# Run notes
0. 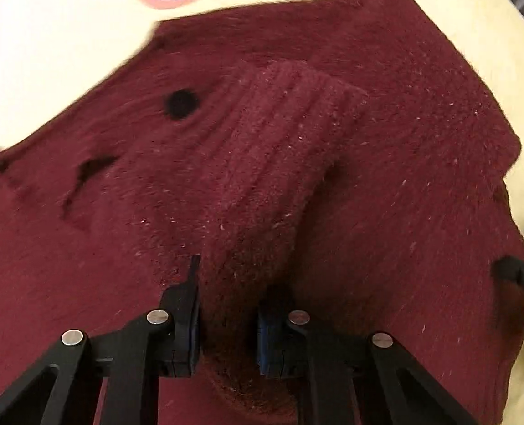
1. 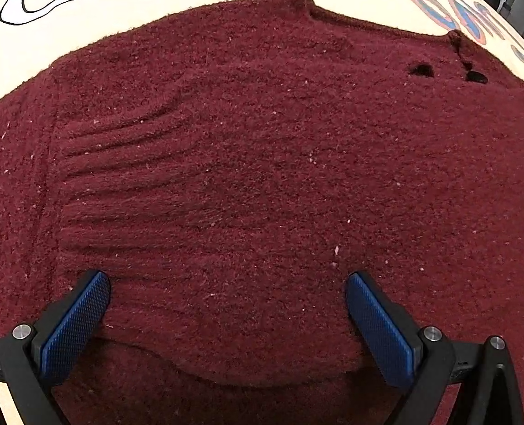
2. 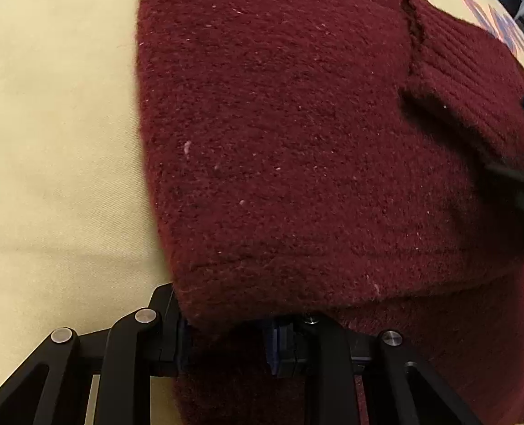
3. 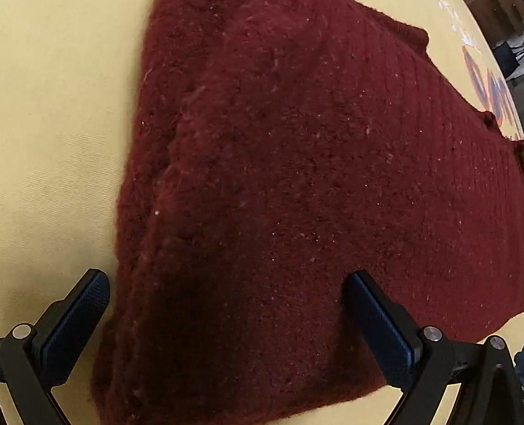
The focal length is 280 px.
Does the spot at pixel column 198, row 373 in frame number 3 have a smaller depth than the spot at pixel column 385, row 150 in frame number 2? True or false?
True.
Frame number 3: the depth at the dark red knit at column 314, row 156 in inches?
Around 4 in.
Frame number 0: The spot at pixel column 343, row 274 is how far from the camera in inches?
Around 5 in.
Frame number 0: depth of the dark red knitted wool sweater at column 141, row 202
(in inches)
Around 5 in.
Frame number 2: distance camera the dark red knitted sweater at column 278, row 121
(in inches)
Around 4 in.
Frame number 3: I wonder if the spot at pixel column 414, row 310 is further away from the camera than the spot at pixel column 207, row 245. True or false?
True.
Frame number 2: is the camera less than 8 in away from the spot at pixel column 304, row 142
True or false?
True.
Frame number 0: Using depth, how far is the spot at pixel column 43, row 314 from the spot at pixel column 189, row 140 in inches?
Around 5 in.
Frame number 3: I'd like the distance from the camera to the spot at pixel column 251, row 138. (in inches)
Around 4 in.
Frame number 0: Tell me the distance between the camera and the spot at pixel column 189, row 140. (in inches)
Around 5 in.
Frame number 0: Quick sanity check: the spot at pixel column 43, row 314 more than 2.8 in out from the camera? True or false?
True.
